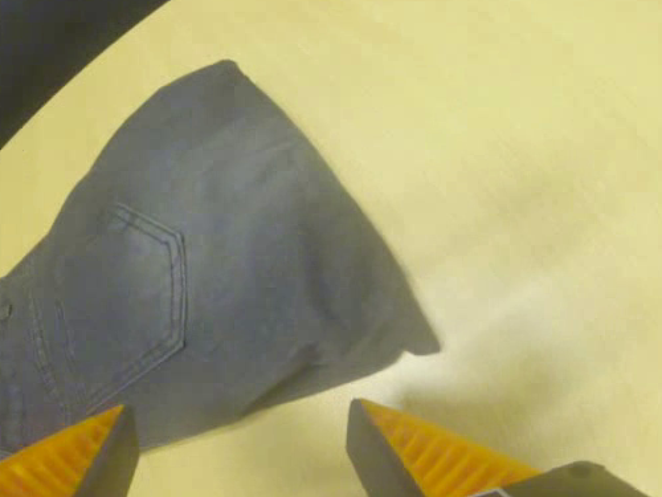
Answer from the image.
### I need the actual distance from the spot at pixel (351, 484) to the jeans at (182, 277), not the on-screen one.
Approximately 173mm.

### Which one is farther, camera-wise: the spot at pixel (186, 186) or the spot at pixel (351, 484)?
The spot at pixel (186, 186).

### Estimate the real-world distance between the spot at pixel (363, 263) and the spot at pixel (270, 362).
Approximately 76mm.

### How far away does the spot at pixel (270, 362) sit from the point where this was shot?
Approximately 198mm.

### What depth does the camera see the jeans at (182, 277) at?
Approximately 220mm.

